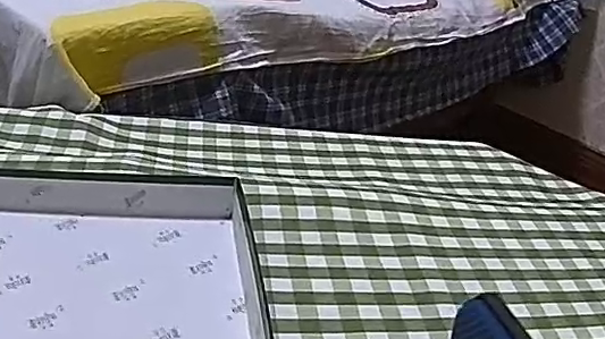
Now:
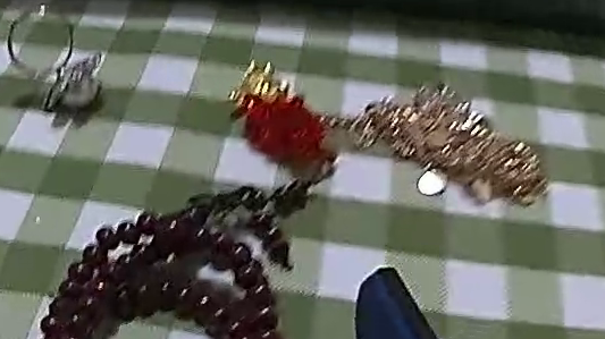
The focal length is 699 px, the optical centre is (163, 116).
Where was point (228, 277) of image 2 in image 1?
out of view
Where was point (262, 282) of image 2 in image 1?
out of view
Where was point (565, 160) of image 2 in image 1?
out of view
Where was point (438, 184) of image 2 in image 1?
out of view
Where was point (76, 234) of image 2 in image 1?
out of view
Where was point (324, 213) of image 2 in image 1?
out of view
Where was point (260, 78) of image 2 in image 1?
out of view
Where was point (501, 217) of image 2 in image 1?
out of view
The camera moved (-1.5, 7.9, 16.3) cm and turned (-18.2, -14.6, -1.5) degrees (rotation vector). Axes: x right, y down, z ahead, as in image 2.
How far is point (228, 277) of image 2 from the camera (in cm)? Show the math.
In image 1: out of view, so can't triangulate
Depth by eye ≈ 14.6 cm
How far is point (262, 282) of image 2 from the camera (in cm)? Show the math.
In image 1: out of view, so can't triangulate
Depth by eye ≈ 13.9 cm
